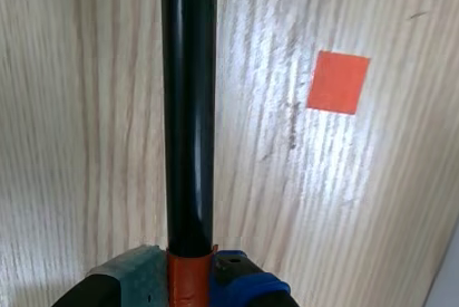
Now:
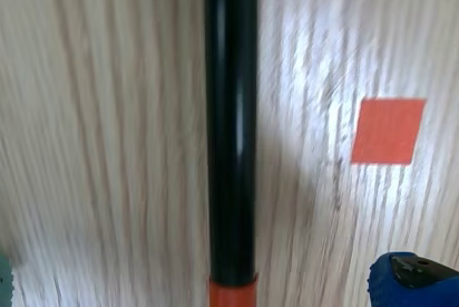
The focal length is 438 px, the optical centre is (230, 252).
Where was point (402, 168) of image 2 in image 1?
[348, 117]
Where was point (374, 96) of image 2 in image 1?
[329, 50]
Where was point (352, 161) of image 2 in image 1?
[308, 105]
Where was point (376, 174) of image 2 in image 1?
[326, 120]
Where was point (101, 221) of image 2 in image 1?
[89, 135]
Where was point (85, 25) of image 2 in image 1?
out of view
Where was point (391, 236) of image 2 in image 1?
[335, 177]
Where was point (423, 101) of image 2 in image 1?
[368, 60]
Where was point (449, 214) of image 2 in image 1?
[383, 164]
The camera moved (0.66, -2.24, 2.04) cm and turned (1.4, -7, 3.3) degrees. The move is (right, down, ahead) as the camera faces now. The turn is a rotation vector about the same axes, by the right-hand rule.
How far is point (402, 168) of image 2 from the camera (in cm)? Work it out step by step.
In image 1: (348, 117)
Lens distortion: small
Without the rotation = (348, 117) rotated by (-1.4, 7, -3.3) degrees = (398, 115)
Shift in y = 115 − 168 = -53 px
Pixels from centre = 115 − 252 = -137 px
Depth = (focal length × move down − pixels from centre × move ahead) ÷ shift = (438 × (-2.24) − (-137) × 2.04) ÷ (-53) = (-981.12 − (-279.48)) ÷ (-53) = -701.64 ÷ (-53) = 13.2 cm
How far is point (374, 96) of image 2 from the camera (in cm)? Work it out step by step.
In image 1: (329, 50)
Lens distortion: small
Without the rotation = (329, 50) rotated by (-1.4, 7, -3.3) degrees = (374, 49)
Shift in y = 49 − 96 = -47 px
Pixels from centre = 49 − 252 = -203 px
Depth = (focal length × move down − pixels from centre × move ahead) ÷ shift = (438 × (-2.24) − (-203) × 2.04) ÷ (-47) = (-981.12 − (-414.12)) ÷ (-47) = -567 ÷ (-47) = 12.1 cm
